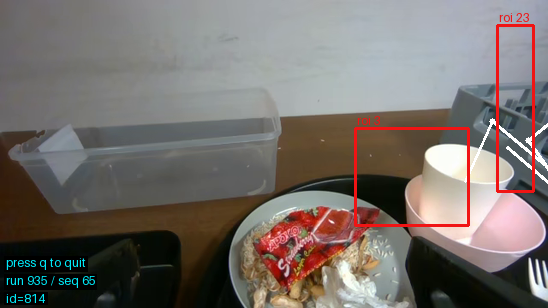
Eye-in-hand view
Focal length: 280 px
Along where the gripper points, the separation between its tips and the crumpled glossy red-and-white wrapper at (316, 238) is 12.8 cm.
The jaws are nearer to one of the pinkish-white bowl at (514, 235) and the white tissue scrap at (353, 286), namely the white tissue scrap.
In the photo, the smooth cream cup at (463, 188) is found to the right of the gripper.
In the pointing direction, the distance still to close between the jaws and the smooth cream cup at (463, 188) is 14.4 cm.
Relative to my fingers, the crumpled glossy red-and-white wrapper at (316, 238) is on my right.
